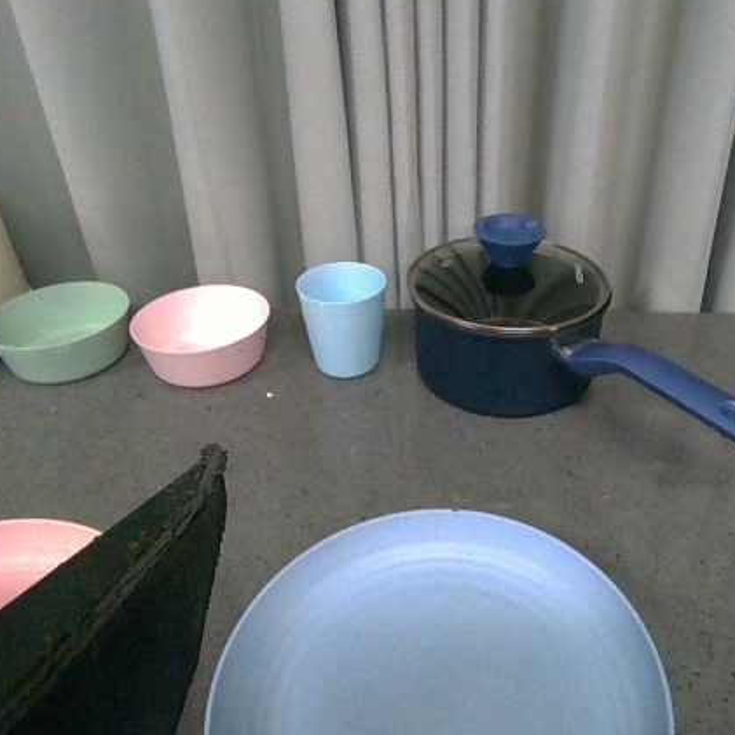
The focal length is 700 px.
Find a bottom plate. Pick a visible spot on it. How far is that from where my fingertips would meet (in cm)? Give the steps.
Where the fingertips would meet: pixel (503, 480), depth ≈ 10.0 cm
Bottom plate: pixel (446, 622), depth ≈ 39.6 cm
Forward = object depth - fingertip depth = 39.6 - 10.0 = 29.6 cm
Right of the fingertips ≈ -1.0 cm
Down from the fingertips ≈ 14.8 cm
Total distance = √(forward² + right² + down²) = √(29.6² + (-1.0)² + 14.8²) = 33.1 cm
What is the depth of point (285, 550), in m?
0.451
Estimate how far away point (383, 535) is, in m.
0.422
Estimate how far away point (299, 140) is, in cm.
63.8
